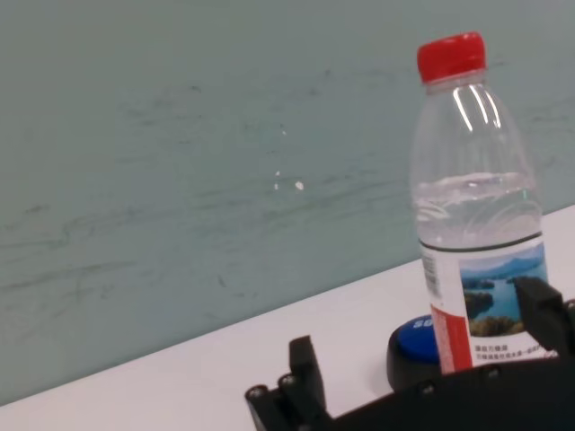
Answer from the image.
the spot at (67, 185) distance from viewpoint = 483 mm.
spatial distance the spot at (377, 282) to the spot at (67, 185) = 331 mm.
closest to lens, the spot at (372, 215) or the spot at (482, 235) = The spot at (482, 235).
range the spot at (144, 95) to the spot at (102, 149) = 62 mm.
